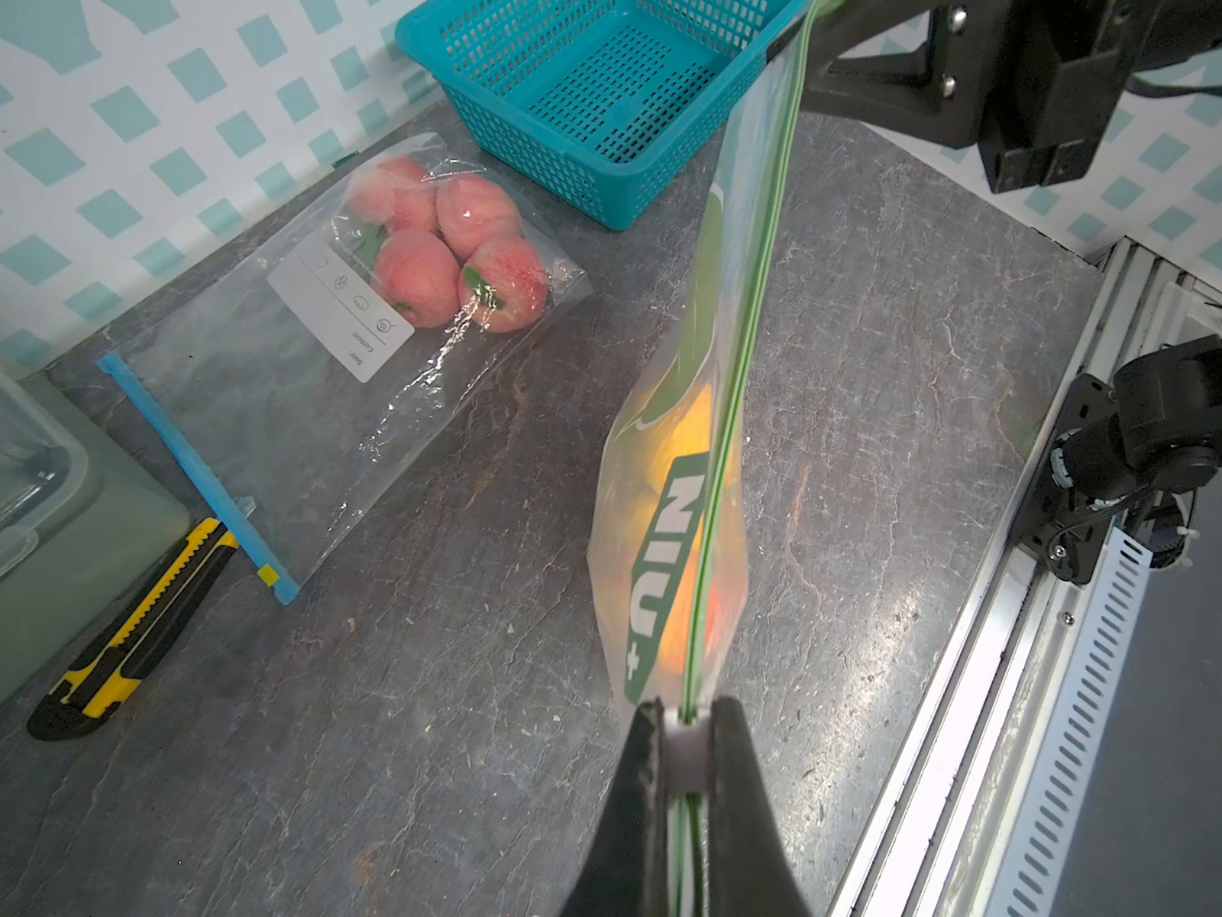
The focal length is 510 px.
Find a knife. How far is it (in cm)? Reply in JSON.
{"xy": [139, 627], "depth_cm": 34.1}
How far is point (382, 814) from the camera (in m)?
0.329
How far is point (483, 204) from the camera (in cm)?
43.6
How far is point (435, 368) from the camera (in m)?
0.445
